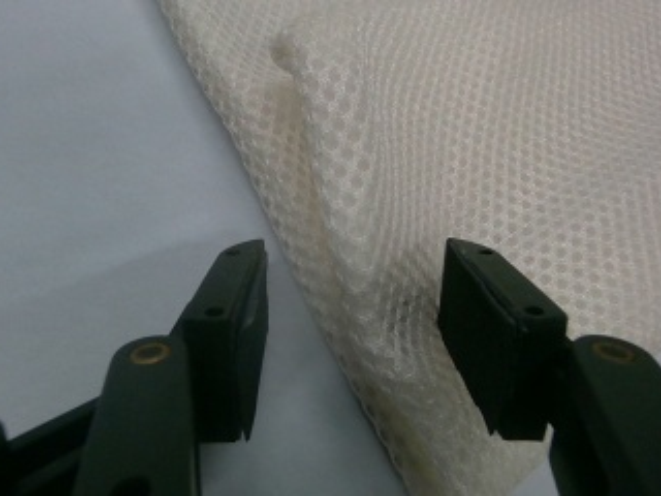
The camera depth at the cloth near (513, 156) is 0.167 m.
The spot at pixel (585, 25) appears at a camera distance of 0.220 m.
Seen from the camera, the spot at pixel (428, 280) lies at a depth of 0.122 m.
The spot at pixel (523, 391) appears at a camera distance of 0.074 m.
Comparing how far the spot at pixel (476, 63) and the spot at pixel (362, 350) are from the camera, the farther is the spot at pixel (476, 63).
The estimated distance from the cloth near (513, 156) to the spot at pixel (428, 280) is 0.074 m.
